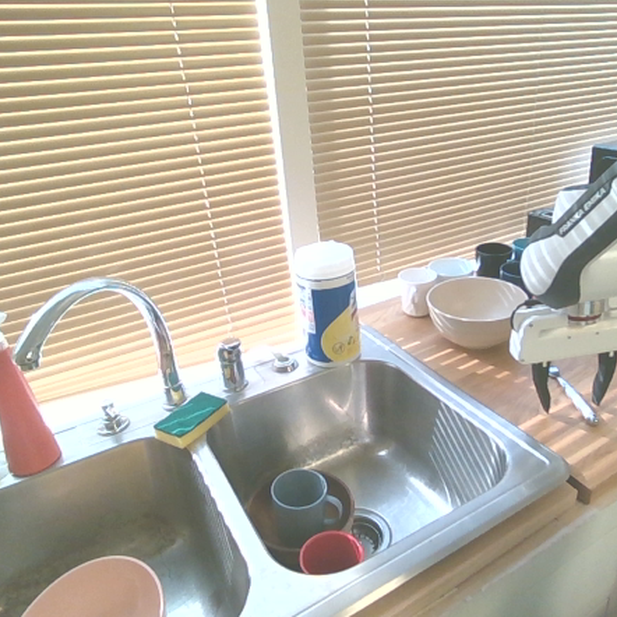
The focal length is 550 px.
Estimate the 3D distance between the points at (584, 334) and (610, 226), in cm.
29.9
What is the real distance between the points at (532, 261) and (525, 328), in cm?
16.1
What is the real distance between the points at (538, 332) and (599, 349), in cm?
10.4
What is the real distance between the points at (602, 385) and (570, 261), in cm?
33.3
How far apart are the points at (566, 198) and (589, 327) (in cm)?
20.1
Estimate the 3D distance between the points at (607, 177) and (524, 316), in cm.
29.2
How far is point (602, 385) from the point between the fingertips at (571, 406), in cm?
5.7
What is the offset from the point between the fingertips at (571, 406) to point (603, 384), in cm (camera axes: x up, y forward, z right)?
3.9, -1.9, 4.2
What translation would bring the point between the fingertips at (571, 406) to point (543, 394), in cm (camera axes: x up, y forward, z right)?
2.6, -2.9, -5.4
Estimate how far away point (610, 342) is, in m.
0.82
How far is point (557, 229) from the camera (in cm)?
62.5
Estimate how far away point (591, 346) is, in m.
0.82
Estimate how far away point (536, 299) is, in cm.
67.6
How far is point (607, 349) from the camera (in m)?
0.82
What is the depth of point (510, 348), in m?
0.82
